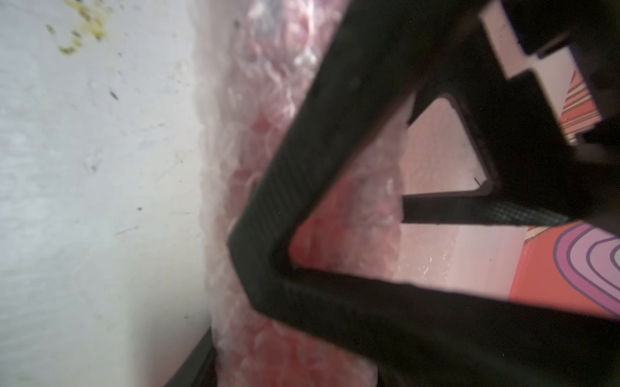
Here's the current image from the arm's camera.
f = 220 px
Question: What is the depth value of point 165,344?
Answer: roughly 3.5 in

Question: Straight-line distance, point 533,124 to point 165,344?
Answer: roughly 6.0 in

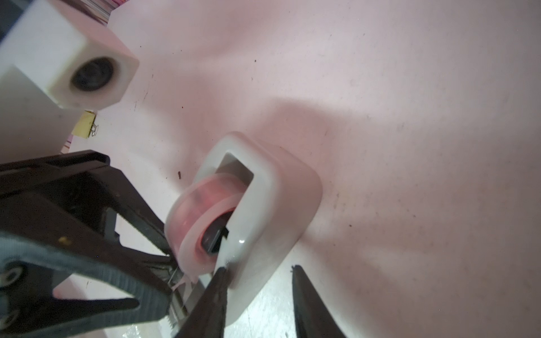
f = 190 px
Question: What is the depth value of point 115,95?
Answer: roughly 4.4 in

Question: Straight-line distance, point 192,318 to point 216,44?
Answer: roughly 9.3 in

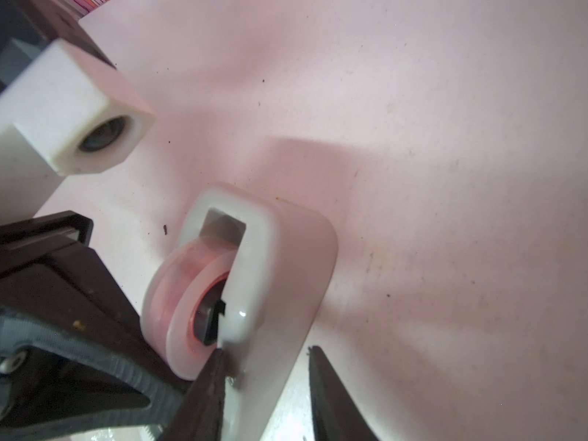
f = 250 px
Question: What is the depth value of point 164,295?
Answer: roughly 3.8 in

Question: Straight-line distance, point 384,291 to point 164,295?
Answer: roughly 3.7 in

